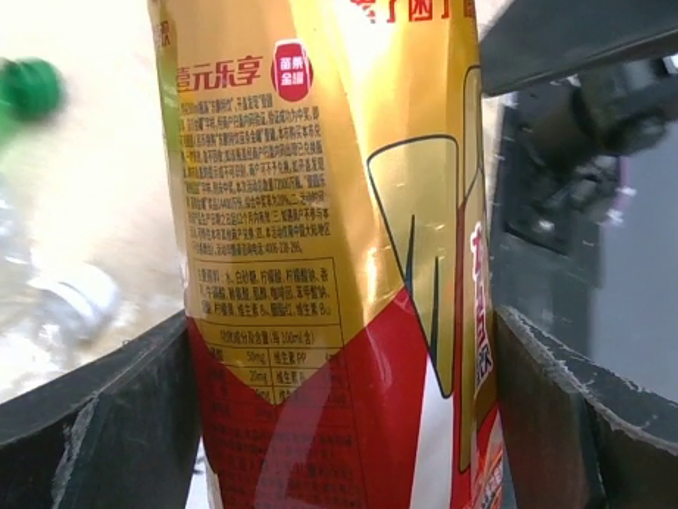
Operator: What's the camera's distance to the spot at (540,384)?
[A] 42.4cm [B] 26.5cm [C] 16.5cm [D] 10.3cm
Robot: D
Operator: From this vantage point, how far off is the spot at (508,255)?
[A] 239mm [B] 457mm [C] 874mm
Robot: B
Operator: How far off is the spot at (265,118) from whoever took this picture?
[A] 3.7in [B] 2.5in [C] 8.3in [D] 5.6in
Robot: A
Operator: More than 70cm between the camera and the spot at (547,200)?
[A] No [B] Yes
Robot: A
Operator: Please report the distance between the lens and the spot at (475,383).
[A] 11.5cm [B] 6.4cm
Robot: A
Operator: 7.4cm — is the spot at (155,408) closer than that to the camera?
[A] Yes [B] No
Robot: B
